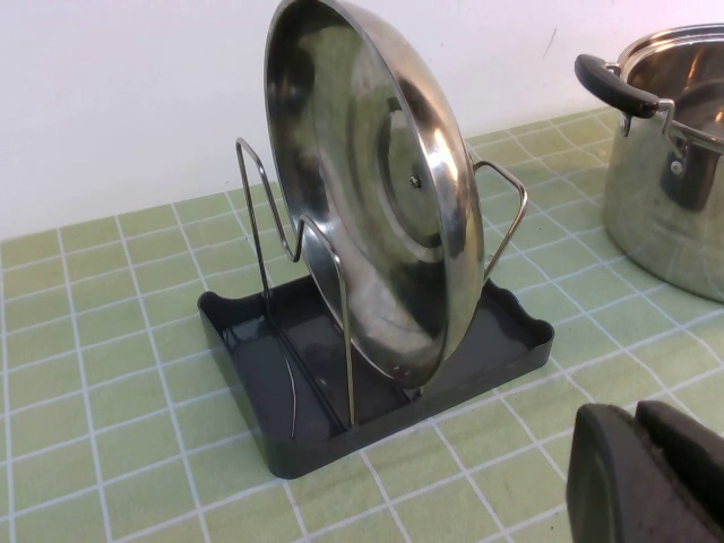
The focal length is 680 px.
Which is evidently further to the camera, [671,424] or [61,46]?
[61,46]

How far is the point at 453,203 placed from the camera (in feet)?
0.938

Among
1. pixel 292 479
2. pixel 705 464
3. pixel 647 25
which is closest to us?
pixel 705 464

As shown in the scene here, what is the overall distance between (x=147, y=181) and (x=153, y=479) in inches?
11.17

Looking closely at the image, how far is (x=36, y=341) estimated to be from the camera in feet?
1.551

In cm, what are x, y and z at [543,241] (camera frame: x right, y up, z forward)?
(14.9, 3.1, 54.8)

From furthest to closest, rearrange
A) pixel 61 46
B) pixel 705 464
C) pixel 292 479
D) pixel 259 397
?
pixel 61 46, pixel 259 397, pixel 292 479, pixel 705 464

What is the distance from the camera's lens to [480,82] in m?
0.648

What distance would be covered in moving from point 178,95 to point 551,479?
0.395 m

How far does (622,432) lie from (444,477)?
0.976 ft

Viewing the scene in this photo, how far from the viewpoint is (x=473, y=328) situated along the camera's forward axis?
472 millimetres

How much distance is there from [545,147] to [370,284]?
0.312 meters

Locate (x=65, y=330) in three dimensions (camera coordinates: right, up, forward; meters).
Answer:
(-0.204, -0.035, 0.480)

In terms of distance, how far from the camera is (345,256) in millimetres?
452

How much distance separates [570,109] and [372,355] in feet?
1.373

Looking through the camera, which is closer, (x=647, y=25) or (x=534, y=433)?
(x=534, y=433)

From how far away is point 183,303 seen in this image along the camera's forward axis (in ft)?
1.638

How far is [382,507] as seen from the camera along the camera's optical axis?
1.208 ft

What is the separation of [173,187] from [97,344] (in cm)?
17.7

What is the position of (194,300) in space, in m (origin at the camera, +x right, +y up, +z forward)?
(-0.120, -0.015, 0.502)

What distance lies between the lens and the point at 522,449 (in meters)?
0.396

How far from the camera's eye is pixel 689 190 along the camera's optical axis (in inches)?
18.21

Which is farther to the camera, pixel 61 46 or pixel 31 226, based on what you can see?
pixel 31 226
